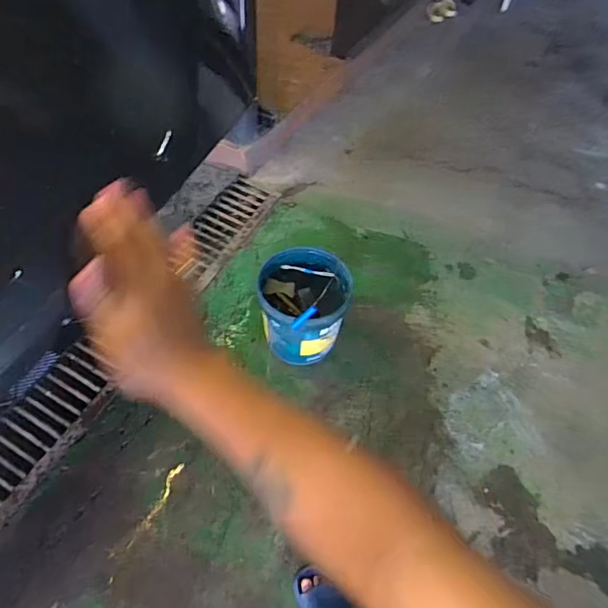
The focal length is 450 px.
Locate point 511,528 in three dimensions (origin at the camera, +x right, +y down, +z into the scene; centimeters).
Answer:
(64.1, 69.2, 138.8)

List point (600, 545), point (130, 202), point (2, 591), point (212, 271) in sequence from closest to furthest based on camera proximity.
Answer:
point (130, 202)
point (2, 591)
point (600, 545)
point (212, 271)

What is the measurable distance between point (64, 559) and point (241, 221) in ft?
4.79

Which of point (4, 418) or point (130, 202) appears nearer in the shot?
point (130, 202)

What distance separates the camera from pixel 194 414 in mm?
385

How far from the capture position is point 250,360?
1.81 metres

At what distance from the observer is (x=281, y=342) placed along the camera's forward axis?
1539mm

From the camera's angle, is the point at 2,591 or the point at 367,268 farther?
the point at 367,268

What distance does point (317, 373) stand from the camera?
1.62 meters

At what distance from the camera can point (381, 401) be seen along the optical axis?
1.84 m

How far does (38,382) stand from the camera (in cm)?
151.9

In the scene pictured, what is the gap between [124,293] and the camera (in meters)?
0.36

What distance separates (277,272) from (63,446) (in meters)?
0.91

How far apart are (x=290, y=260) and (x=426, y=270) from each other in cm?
76.5

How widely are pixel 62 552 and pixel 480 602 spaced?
1410 mm

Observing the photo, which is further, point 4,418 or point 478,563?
point 4,418

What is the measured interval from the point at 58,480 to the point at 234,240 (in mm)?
1158

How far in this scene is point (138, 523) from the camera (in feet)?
4.37

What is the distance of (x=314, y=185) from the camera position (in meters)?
2.49

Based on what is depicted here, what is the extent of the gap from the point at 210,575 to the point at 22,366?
0.91 m

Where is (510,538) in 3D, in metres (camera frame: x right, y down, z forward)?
(0.631, 0.716, 1.377)

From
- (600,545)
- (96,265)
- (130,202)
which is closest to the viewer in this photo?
(96,265)

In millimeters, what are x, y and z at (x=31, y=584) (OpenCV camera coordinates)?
(-761, 784, 1256)
